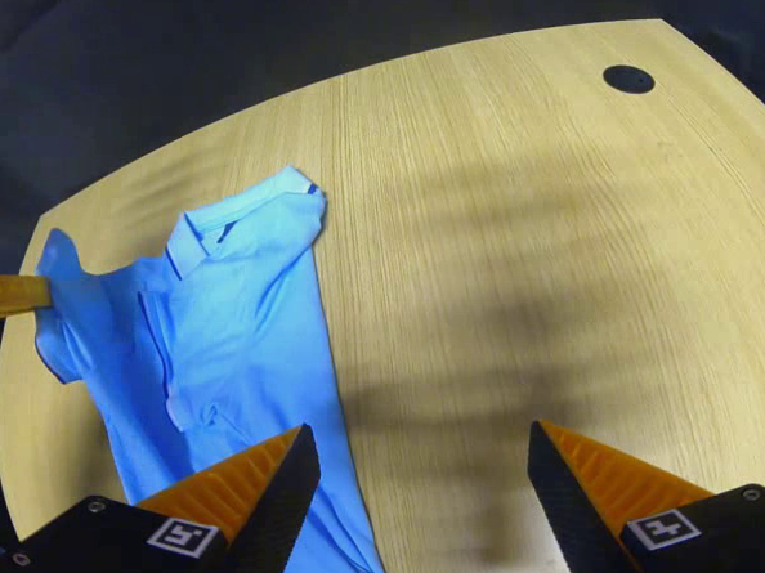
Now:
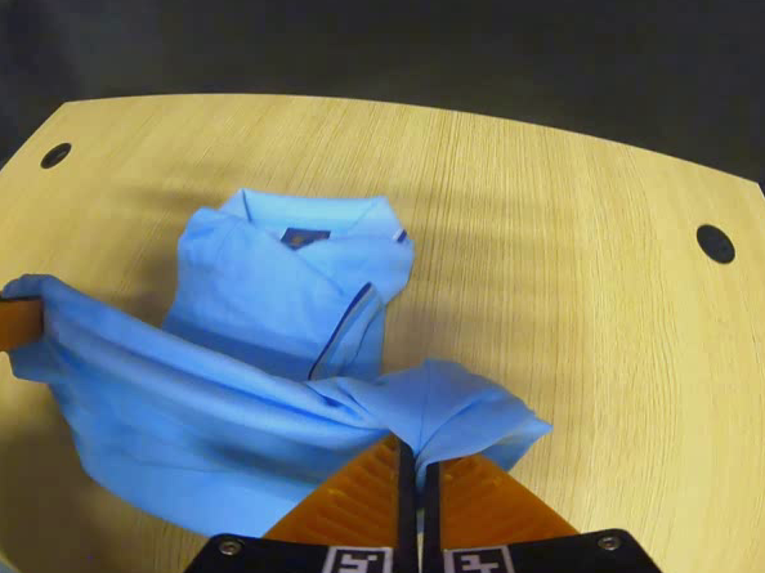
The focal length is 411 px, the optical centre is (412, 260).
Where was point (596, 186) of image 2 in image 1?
[483, 78]
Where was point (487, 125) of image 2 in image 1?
[369, 74]
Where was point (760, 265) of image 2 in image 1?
[691, 84]
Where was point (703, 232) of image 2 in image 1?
[611, 73]
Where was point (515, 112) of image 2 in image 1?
[384, 52]
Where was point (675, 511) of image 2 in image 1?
[698, 355]
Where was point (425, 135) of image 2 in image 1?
[318, 106]
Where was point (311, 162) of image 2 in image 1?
[234, 168]
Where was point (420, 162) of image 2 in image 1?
[319, 128]
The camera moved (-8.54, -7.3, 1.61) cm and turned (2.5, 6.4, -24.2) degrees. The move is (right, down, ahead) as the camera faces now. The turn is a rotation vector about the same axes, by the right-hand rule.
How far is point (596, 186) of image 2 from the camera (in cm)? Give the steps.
In image 1: (483, 78)
Lens distortion: too large to triangulate
Depth ≈ 40.6 cm
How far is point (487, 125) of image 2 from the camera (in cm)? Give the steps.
In image 1: (369, 74)
Lens distortion: too large to triangulate
Depth ≈ 46.0 cm
